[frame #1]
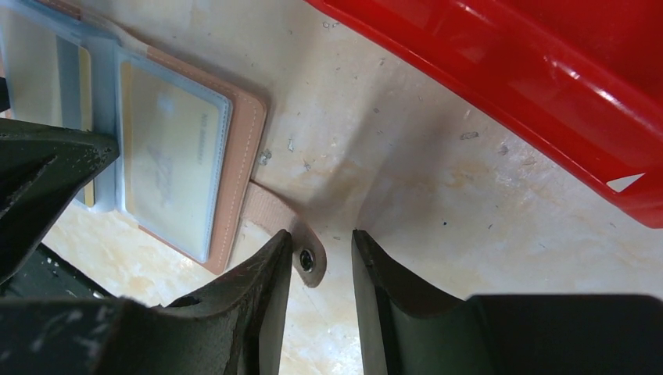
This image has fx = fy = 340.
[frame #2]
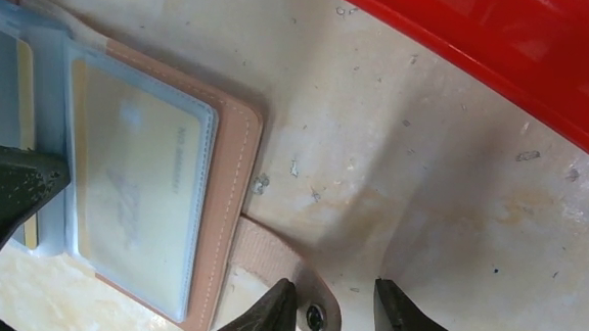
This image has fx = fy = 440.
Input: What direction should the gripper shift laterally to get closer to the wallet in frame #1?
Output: left
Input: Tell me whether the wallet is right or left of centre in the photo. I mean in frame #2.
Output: left
